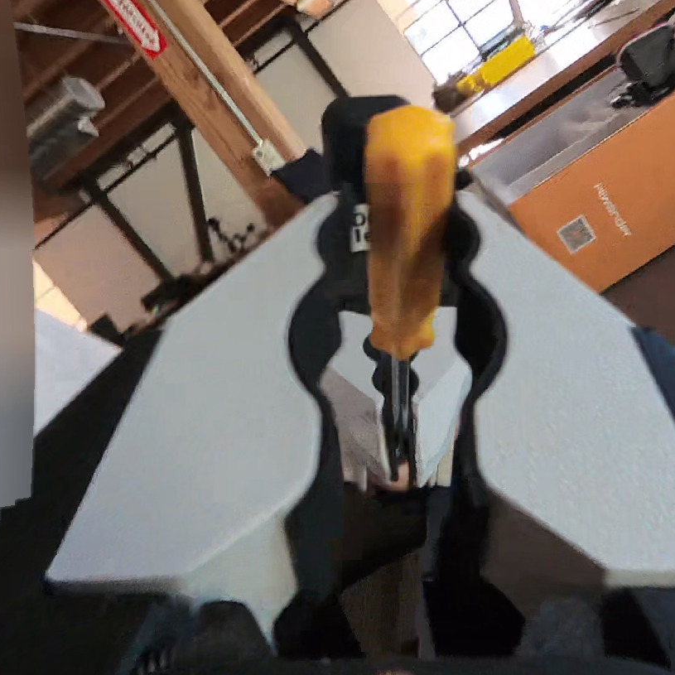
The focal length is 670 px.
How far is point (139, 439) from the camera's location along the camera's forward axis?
0.271 feet

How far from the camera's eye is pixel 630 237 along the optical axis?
0.415 meters

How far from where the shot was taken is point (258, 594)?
75 mm

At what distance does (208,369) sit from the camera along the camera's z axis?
9.1 centimetres

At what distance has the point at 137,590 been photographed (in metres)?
0.069

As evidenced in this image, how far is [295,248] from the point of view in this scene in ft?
0.367

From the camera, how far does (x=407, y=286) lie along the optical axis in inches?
5.61

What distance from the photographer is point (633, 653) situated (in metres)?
0.063
